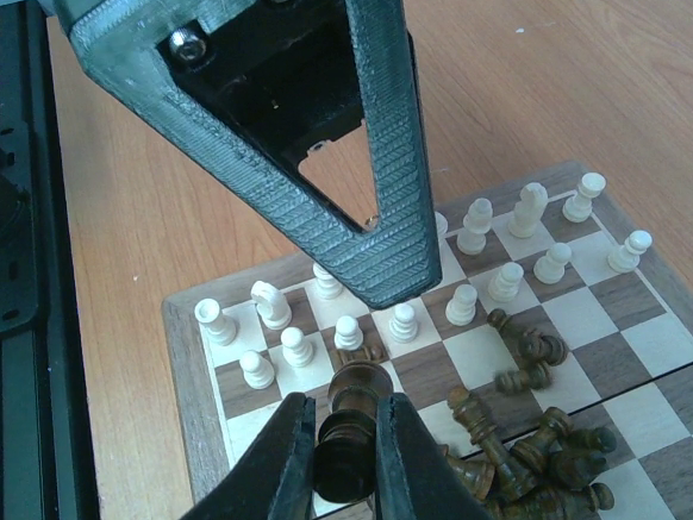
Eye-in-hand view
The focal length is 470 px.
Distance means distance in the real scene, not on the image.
1. Length of the straight line joining the spot at 88,163 and the spot at 620,43?
467 mm.
2. Camera distance of the spot at 24,117?
401 mm.
3. quick check: the spot at 88,163 or the spot at 182,446 closer to cam?
The spot at 182,446.
4. The spot at 24,117 is how far from the spot at 620,189?
490 mm.
